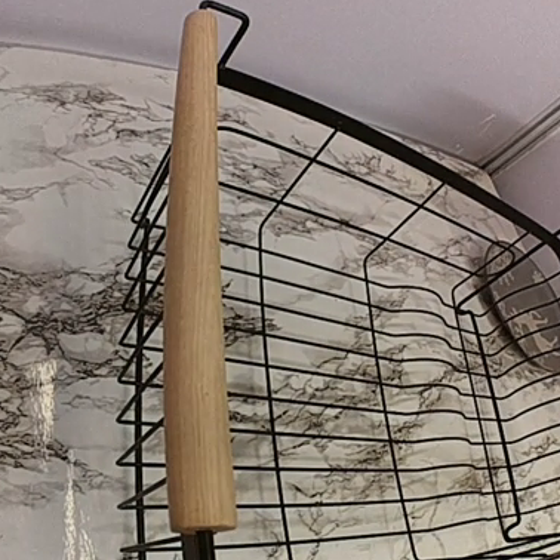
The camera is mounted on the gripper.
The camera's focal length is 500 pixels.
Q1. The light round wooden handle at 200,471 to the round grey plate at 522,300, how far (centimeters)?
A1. About 68.2 cm, straight-line.

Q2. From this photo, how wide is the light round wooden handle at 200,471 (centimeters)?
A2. My estimate is 1.7 cm.

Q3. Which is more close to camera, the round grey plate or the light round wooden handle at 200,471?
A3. The light round wooden handle, by the look of it.

